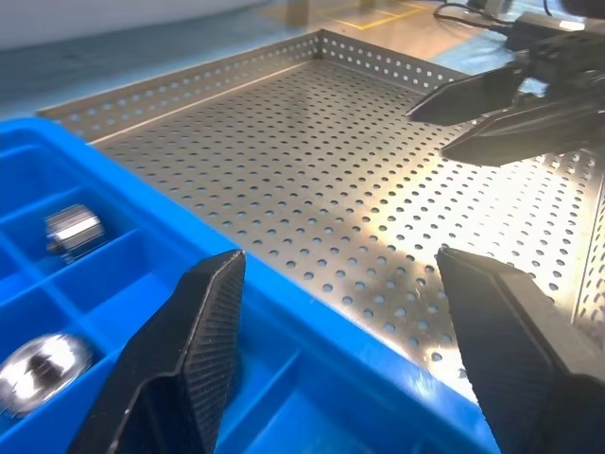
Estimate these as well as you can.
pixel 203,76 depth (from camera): 40.2 cm.
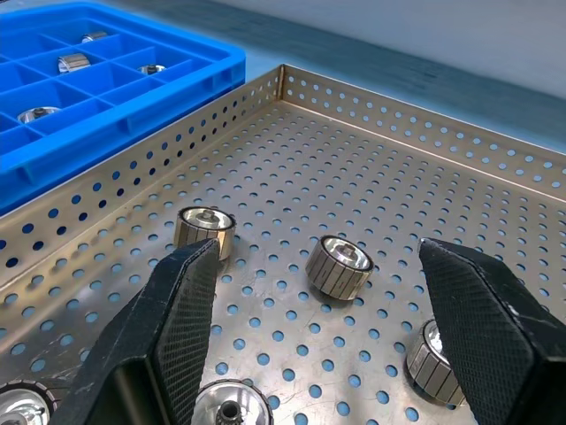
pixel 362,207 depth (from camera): 26.8 cm.
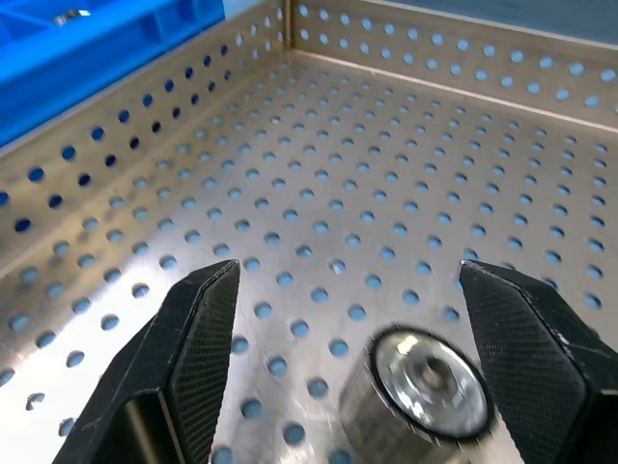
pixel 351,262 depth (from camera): 15.5 cm.
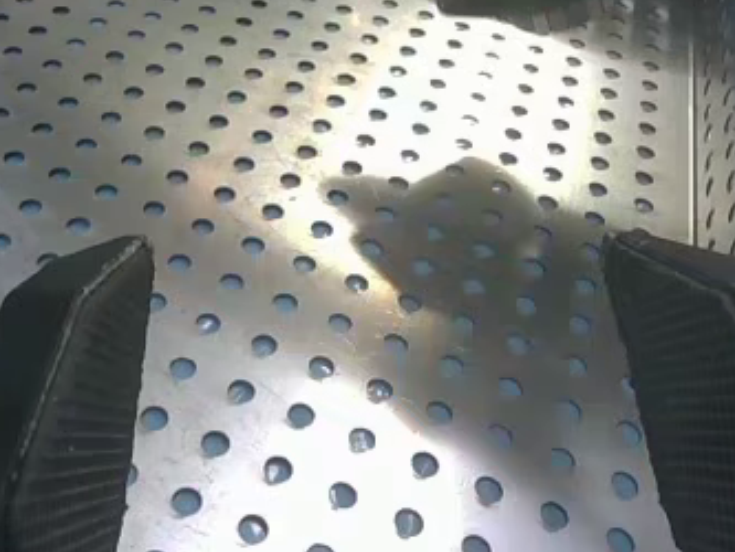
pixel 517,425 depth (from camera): 20.8 cm.
